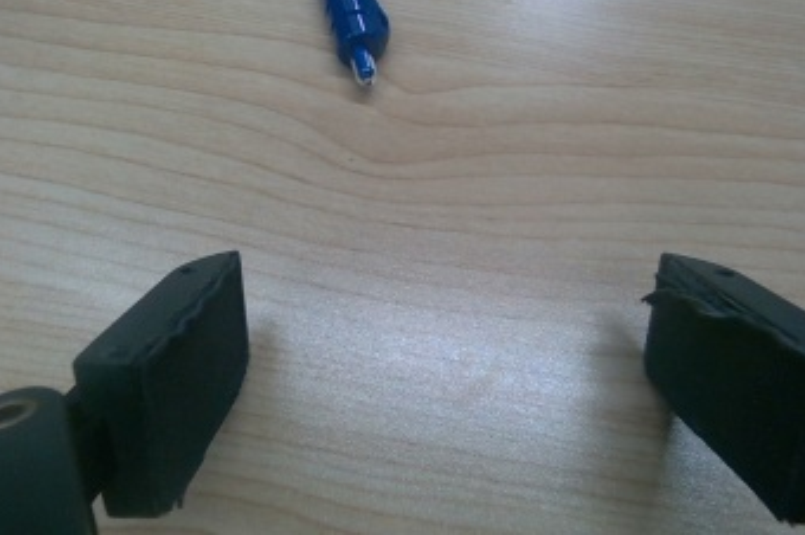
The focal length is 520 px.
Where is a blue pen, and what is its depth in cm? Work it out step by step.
Position in the image: (358, 20)
Opposite edges: (331, 28), (385, 17)
Apparent size = √((385 − 331)² + (28 − 17)²) = 55 px
Physical size ≈ 1.5 cm
Depth = focal length × physical size / apparent size = 520 × 1.5 / 55 = 14.2 cm
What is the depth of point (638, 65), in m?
0.144
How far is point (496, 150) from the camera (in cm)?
13.0
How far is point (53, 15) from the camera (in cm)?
15.4
